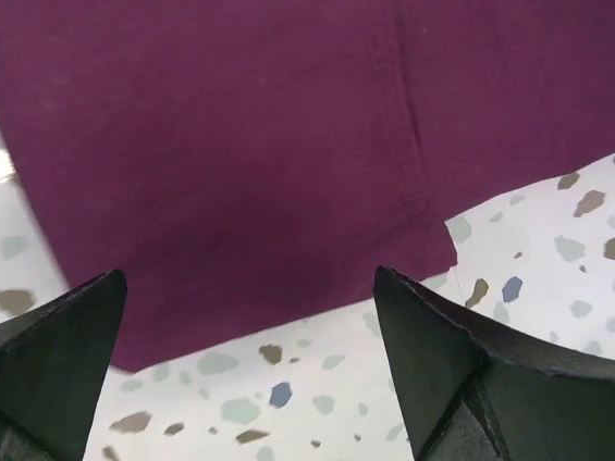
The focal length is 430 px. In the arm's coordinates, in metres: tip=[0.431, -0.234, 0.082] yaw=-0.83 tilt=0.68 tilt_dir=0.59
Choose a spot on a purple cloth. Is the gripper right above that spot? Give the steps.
Purple cloth: at (246, 123)
Going straight down, the gripper lands at: (240, 233)
Gap right in the image ≈ 0.003 m
Gap up in the image ≈ 0.052 m
Image right, in the arm's axes = (cos(yaw), sin(yaw)) = (cos(-0.83), sin(-0.83)) = (0.675, -0.738)
Image up, in the arm's axes = (-sin(yaw), cos(yaw)) = (0.738, 0.675)
Move = gap right · image right + gap up · image up = 0.003 · (0.675, -0.738) + 0.052 · (0.738, 0.675) = (0.040, 0.033) m
New position = tip + move = (0.431, -0.234) + (0.040, 0.033) = (0.471, -0.201) m
Length of the move = √(0.040² + 0.033²) = 0.052 m
Lined up (within 0.02 m)? 0.052 ≥ 0.02, so no
